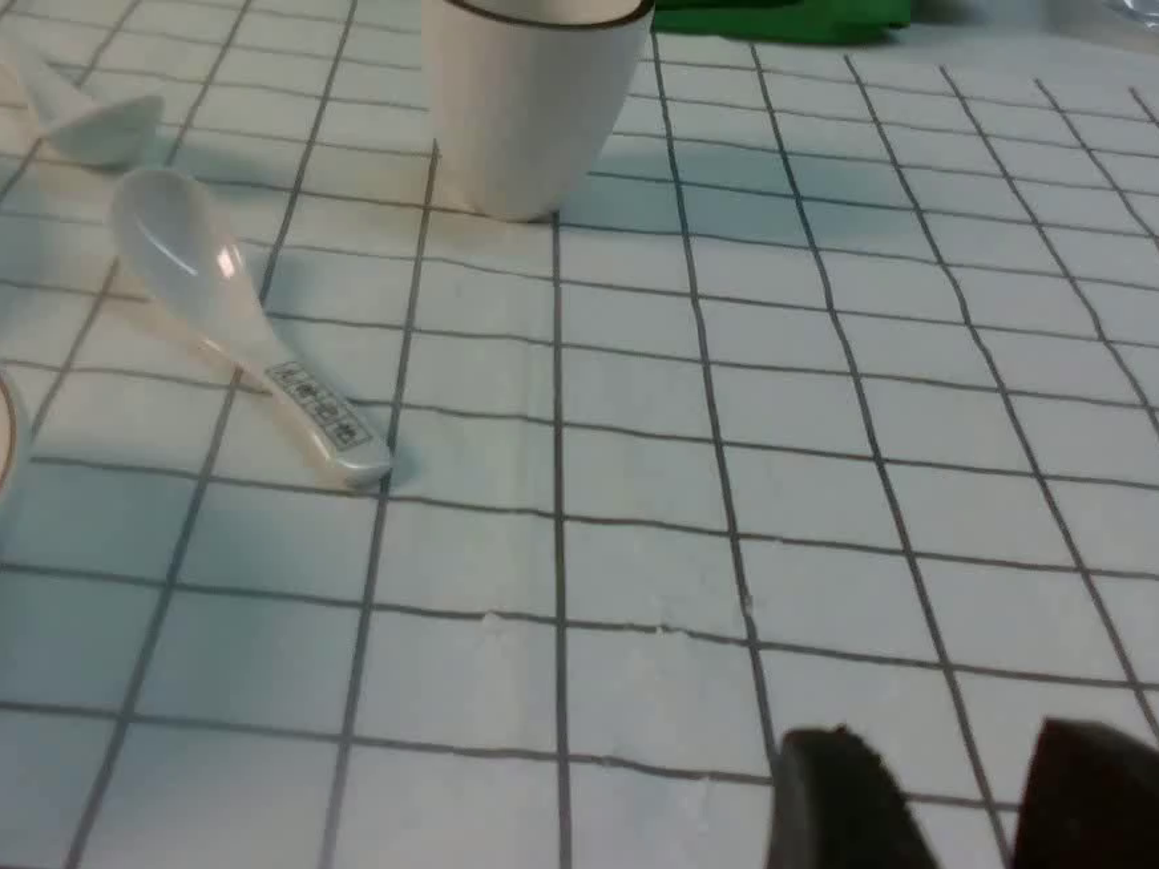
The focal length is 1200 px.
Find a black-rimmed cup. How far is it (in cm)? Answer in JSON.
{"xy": [529, 57], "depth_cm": 38.6}
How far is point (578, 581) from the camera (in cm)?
31.6
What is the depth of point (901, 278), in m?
0.454
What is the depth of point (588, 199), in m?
0.470
